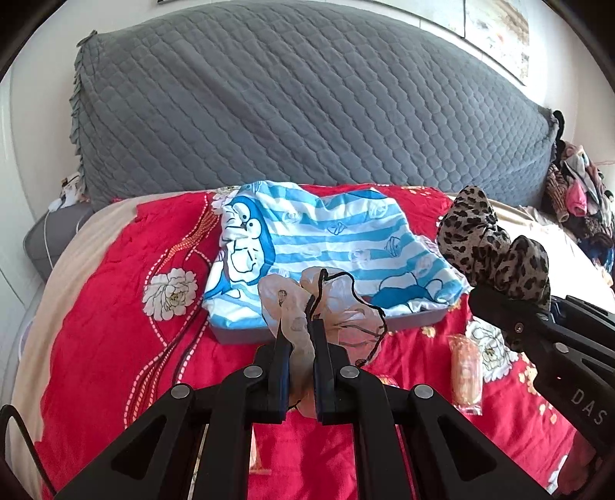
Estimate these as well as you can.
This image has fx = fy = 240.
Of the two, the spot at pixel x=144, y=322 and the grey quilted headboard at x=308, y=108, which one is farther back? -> Seen from the camera, of the spot at pixel x=144, y=322 and the grey quilted headboard at x=308, y=108 the further one is the grey quilted headboard at x=308, y=108.
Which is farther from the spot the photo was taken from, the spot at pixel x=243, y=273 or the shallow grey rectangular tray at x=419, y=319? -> As for the spot at pixel x=243, y=273 and the shallow grey rectangular tray at x=419, y=319, the farther away is the spot at pixel x=243, y=273.
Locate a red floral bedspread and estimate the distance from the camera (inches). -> x=115, y=308, 10.3 inches
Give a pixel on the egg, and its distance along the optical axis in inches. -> No egg in view, so I can't say.
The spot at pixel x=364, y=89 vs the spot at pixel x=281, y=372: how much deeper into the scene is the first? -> Depth-wise, the spot at pixel x=364, y=89 exceeds the spot at pixel x=281, y=372 by 16.5 inches.
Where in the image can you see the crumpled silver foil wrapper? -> I don't see any crumpled silver foil wrapper in this image.
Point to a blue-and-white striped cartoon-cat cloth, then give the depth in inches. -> x=331, y=239, 16.2 inches
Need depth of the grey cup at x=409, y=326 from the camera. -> The camera can't see the grey cup from here.
